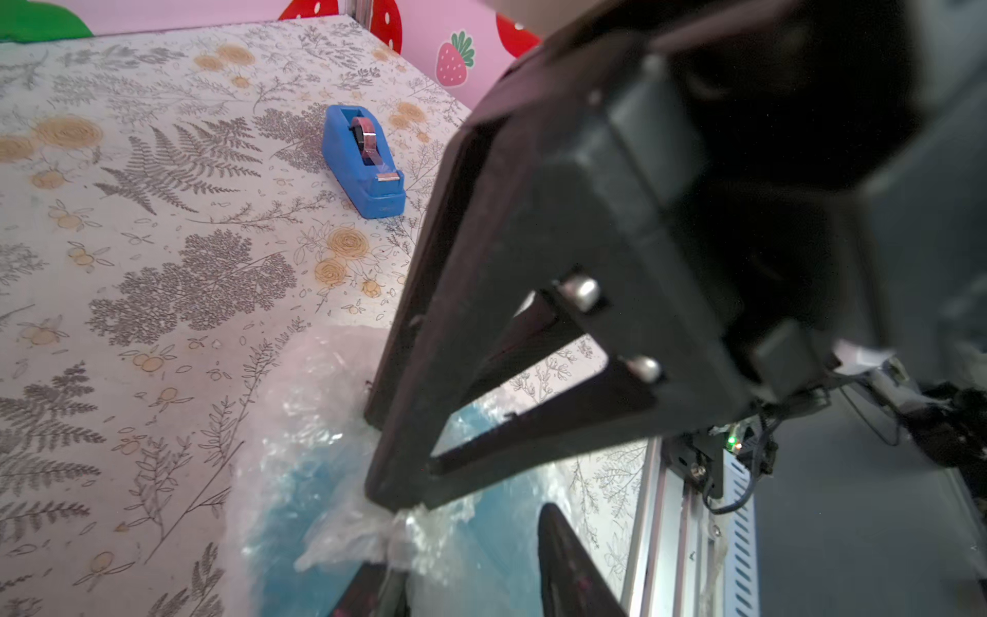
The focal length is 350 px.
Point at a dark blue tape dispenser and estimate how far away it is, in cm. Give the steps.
Location: (364, 166)
Edge pixels: (333, 174), (389, 149)
Apparent span = √((389 - 333)² + (174 - 149)²) = 61 px
Real span ≈ 6.5 cm
Distance from the camera = focal length × real span / apparent span = 350 × 6.5 / 61 = 37.3 cm
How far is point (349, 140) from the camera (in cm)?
35.1
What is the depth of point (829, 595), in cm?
32.4
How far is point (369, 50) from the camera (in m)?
0.562
